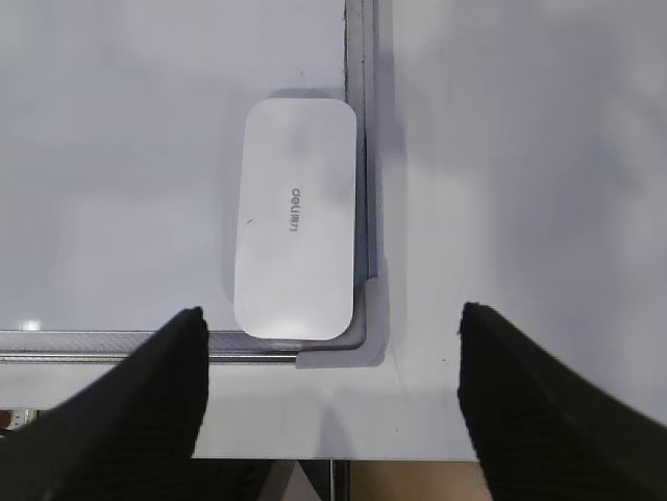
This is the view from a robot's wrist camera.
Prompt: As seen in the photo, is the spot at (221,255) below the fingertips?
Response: No.

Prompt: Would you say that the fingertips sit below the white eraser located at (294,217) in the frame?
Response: Yes.

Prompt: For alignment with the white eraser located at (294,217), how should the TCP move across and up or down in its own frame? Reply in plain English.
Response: The alignment correction needed for the white eraser located at (294,217) in the gripper's own frame is 1.6 centimetres left and 2.8 centimetres down.

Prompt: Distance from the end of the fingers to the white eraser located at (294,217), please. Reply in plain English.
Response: Right now, the white eraser located at (294,217) is 14.3 centimetres from the gripper tips.

